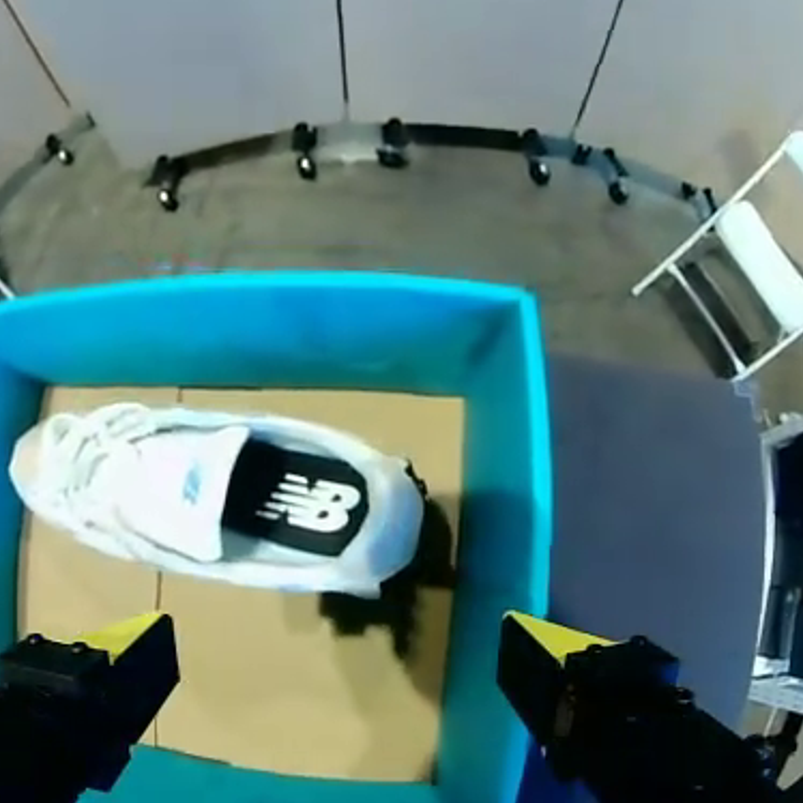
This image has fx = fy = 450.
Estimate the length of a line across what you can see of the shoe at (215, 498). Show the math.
True span ~ 8.1 cm
Edge pixels: (206, 579), (226, 415)
Span in the image = sqrt((226 - 206)**2 + (579 - 415)**2) = 165 px
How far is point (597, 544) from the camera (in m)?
0.29
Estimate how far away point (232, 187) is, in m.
1.35
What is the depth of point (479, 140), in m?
1.35
